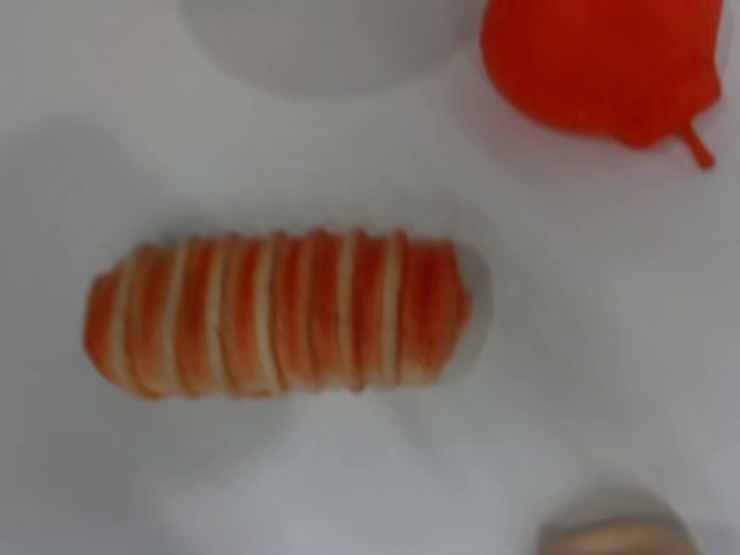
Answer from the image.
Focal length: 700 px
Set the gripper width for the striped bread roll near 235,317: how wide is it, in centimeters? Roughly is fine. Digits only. 6
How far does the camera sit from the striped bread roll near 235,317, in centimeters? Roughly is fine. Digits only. 24
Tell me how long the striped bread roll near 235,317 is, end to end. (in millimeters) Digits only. 138
